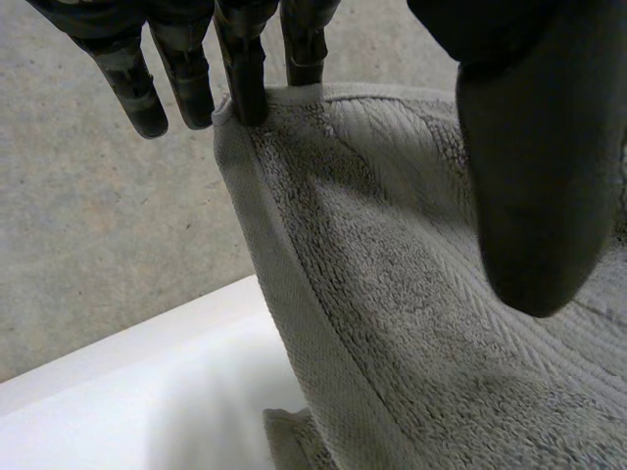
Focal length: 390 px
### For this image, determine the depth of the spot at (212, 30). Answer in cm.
52cm.

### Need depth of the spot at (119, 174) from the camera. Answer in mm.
Estimated at 496mm.

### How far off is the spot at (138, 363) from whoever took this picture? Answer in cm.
Roughly 41cm.

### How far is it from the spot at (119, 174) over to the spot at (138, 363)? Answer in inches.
Roughly 10in.

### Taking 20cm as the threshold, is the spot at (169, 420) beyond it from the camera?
yes

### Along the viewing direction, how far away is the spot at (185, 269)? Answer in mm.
The depth is 538mm.

